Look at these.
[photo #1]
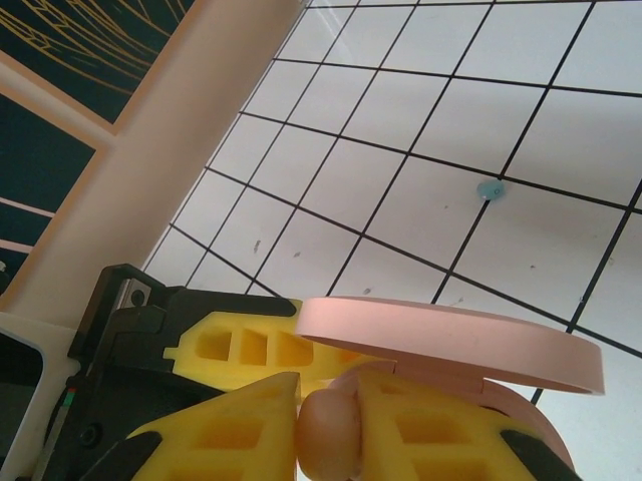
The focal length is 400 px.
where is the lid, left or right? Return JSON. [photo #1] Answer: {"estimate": "right"}
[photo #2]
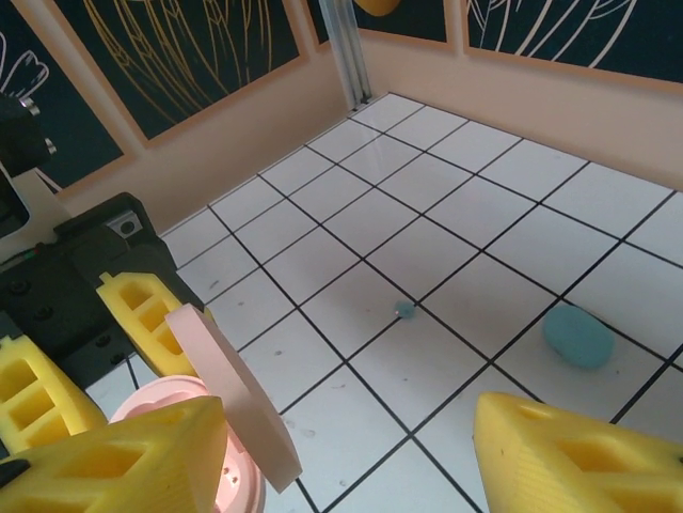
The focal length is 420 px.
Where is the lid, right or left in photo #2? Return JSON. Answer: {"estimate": "left"}
